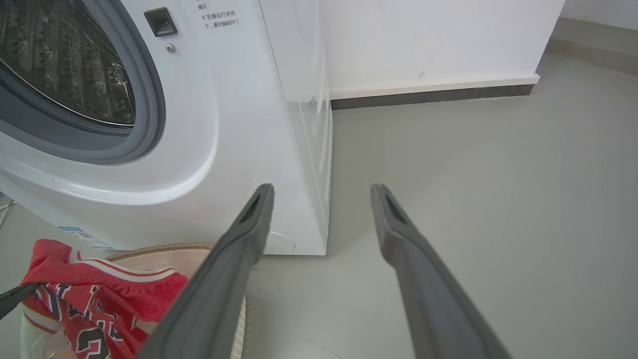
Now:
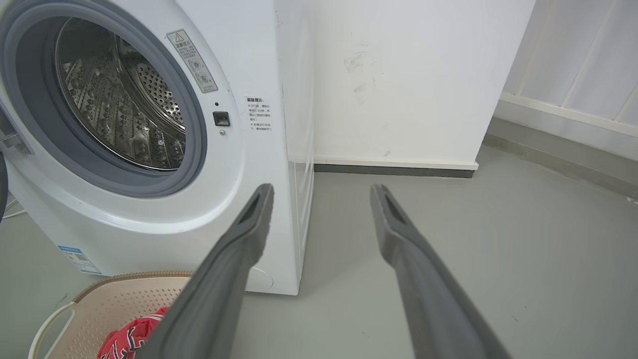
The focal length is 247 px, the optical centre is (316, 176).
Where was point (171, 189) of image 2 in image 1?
[140, 147]
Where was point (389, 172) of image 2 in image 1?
[423, 100]
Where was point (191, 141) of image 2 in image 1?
[135, 74]
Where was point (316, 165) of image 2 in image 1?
[333, 102]
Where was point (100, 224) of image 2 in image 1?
[82, 199]
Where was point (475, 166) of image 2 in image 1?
[535, 79]
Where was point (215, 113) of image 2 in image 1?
[148, 14]
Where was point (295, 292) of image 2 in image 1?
[322, 252]
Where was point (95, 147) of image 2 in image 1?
[50, 108]
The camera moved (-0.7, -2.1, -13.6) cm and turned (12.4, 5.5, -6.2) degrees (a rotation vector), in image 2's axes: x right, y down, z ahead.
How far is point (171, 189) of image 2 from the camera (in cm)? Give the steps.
Same point in image 1: (140, 147)
Lens distortion: small
With the camera's turn undone = (140, 147) rotated by (-12.4, -5.5, 6.2) degrees = (105, 179)
Parallax in x = 105 - 171 = -66 px
Pixels from centre = 105 - 316 = -211 px
Depth = (focal length * move right - pixels from centre * move ahead) / parallax = (247 * (-0.7) - (-211) * (-13.6)) / (-66) = (-172.9 - 2869.6) / (-66) = -3042.5 / (-66) = 46.1 cm
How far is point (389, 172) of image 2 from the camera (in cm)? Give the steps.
Same point in image 1: (423, 100)
Lens distortion: small
With the camera's turn undone = (423, 100) rotated by (-12.4, -5.5, 6.2) degrees = (397, 167)
Parallax in x = 397 - 389 = 8 px, too small to triangulate
Depth ~ 106.6 cm
